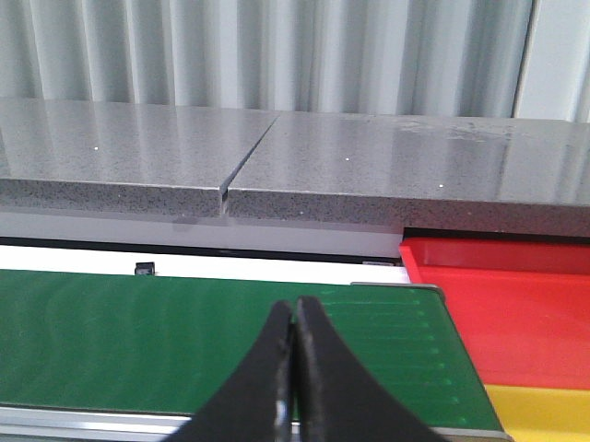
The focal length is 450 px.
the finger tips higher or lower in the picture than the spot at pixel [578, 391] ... higher
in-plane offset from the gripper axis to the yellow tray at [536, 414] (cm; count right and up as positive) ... +17.3, -18.6
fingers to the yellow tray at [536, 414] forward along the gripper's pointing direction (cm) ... 16.3
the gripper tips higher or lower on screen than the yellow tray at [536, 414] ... higher
